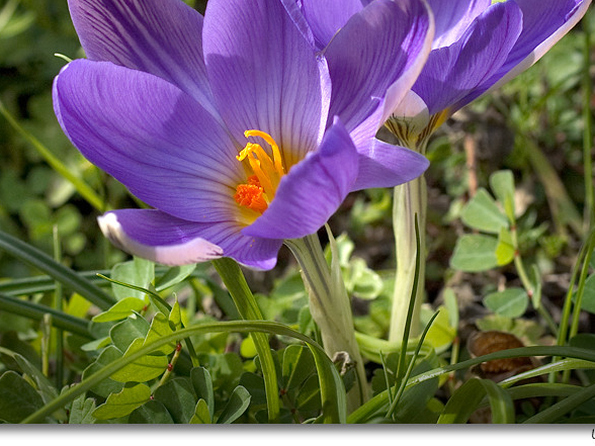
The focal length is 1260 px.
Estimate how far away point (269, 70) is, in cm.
20.0
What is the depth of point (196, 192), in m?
0.20
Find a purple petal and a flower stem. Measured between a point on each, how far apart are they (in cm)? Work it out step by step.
Purple petal: pixel (262, 53), depth ≈ 19.9 cm
Flower stem: pixel (331, 311), depth ≈ 20.4 cm
Offset across the image ≈ 4.3 cm
Depth offset = 20.4 - 19.9 = 0.5 cm
Straight-line distance = sqrt(offset across the image^2 + depth offset^2) = sqrt(4.3^2 + 0.5^2) = 4.3 cm
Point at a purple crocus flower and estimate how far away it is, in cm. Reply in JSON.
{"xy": [230, 105], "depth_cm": 20.2}
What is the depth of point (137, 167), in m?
0.20
